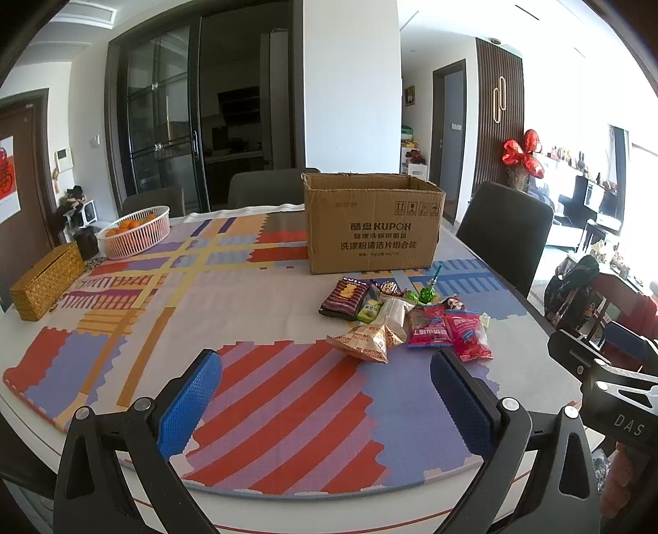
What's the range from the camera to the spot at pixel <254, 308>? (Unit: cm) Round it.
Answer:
36
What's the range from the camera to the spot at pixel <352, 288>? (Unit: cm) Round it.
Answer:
37
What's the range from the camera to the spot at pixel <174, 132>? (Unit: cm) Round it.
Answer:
134
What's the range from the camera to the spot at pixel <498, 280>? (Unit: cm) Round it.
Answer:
41
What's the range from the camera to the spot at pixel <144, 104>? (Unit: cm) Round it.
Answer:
116
